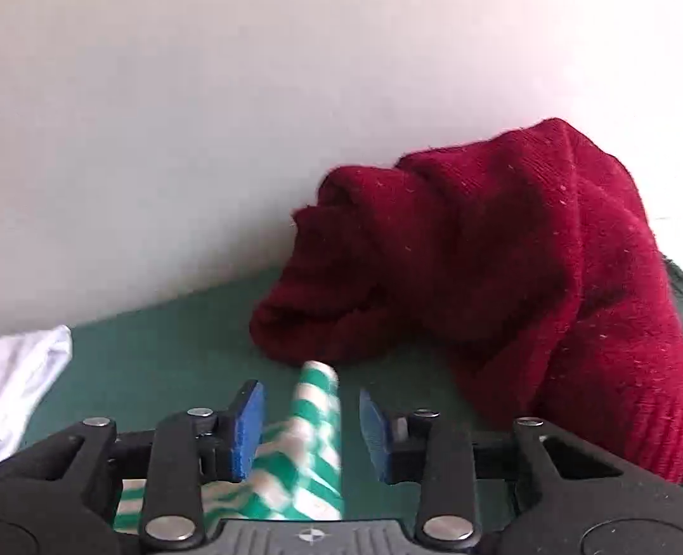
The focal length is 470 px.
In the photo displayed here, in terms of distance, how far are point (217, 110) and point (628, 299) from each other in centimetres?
30.6

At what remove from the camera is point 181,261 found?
39.6 centimetres

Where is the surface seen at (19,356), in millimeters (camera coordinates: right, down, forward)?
(-266, 66, 320)

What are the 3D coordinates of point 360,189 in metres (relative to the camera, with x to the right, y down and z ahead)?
(0.012, -0.055, 0.289)

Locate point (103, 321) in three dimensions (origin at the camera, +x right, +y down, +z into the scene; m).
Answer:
(-0.228, 0.042, 0.410)

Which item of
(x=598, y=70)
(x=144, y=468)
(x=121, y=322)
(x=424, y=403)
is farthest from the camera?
(x=121, y=322)

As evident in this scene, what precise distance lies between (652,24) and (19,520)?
0.51 m

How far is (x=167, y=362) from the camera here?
32.4cm

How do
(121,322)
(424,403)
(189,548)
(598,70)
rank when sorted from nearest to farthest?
(189,548), (424,403), (598,70), (121,322)

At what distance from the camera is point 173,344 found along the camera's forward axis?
0.34 m

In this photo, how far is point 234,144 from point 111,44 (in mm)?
131

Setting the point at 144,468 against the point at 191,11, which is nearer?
the point at 144,468

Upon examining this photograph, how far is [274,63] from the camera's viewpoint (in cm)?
32.5

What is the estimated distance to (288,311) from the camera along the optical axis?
30.7 cm

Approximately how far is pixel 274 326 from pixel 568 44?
1.084 ft

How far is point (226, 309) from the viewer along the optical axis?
1.211 feet

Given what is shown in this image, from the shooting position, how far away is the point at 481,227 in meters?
0.23

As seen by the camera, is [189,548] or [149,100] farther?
[149,100]

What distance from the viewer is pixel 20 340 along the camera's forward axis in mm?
350

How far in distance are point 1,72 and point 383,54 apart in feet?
1.05

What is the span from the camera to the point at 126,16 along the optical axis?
29.2 cm

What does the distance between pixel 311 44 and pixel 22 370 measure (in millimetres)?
339
